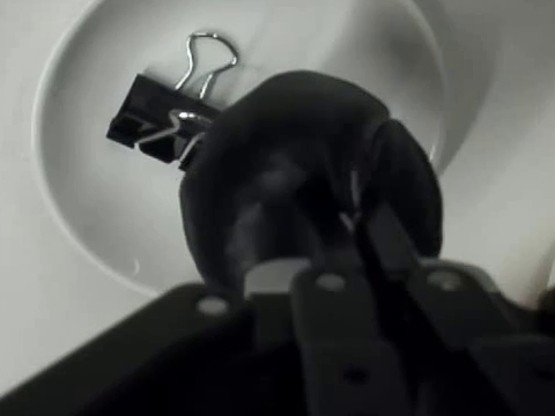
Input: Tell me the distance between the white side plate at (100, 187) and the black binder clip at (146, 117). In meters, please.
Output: 0.028
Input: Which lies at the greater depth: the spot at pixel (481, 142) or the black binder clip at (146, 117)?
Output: spot at pixel (481, 142)
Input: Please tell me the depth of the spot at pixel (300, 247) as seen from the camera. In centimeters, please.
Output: 16.4
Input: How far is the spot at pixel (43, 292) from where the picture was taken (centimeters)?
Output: 28.6
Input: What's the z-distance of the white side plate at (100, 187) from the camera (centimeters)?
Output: 25.9
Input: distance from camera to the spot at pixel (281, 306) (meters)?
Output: 0.132
